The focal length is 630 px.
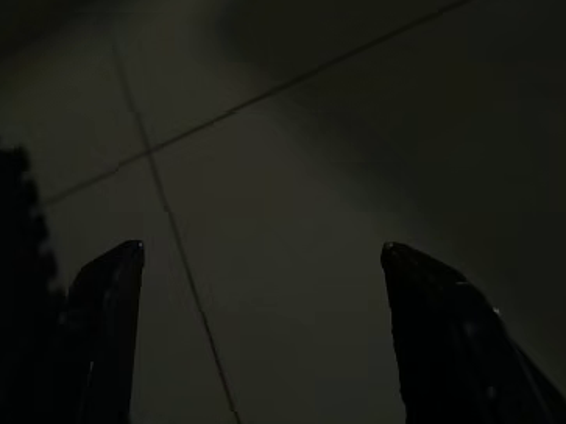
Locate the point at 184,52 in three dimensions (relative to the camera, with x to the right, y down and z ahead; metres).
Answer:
(-0.132, -0.215, 0.823)

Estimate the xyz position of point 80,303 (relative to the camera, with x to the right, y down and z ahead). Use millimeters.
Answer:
(-28, 13, 84)

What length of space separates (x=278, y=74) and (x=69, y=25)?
1.054ft

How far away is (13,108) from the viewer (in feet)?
2.831

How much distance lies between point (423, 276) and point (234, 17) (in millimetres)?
778

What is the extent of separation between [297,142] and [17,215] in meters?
0.367

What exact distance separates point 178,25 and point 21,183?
0.300m

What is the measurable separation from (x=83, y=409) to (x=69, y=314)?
0.017 metres

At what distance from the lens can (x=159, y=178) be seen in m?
0.804

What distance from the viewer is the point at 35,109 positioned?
0.852 meters

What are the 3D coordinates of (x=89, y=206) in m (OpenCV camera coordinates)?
(-0.259, -0.007, 0.815)

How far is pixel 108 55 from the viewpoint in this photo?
33.19 inches

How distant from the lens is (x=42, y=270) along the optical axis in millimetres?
763

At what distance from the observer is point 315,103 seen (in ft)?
2.595

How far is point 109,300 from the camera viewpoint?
0.279 feet

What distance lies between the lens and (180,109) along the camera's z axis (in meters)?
0.813

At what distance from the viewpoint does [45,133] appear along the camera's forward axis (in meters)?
0.844

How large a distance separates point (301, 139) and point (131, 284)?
0.692 metres
